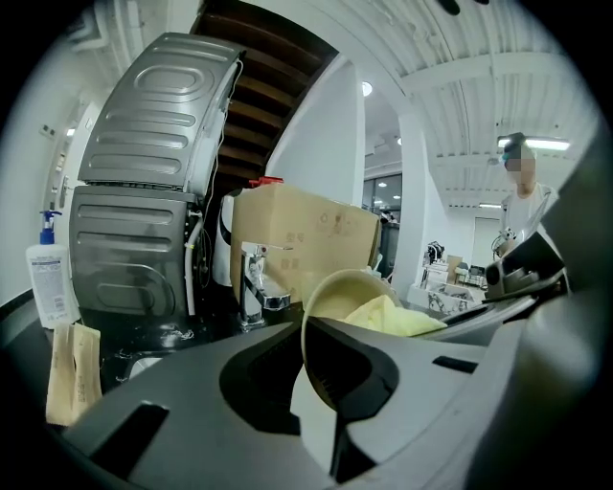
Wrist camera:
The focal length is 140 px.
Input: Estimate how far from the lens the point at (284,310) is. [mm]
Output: 349
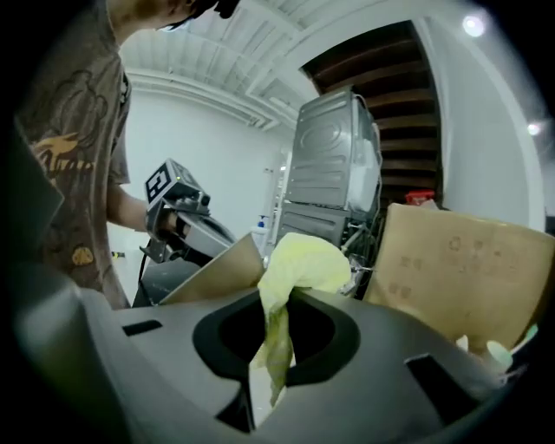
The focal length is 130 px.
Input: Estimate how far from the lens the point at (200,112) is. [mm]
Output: 1520
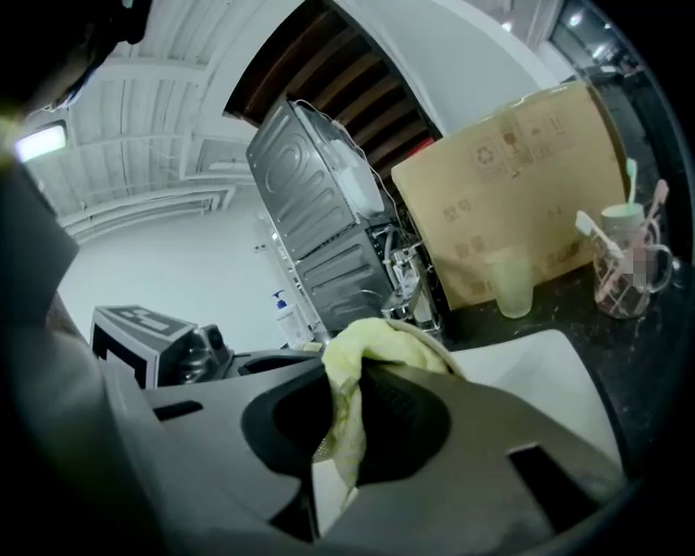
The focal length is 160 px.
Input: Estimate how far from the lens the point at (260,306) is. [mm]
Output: 1982
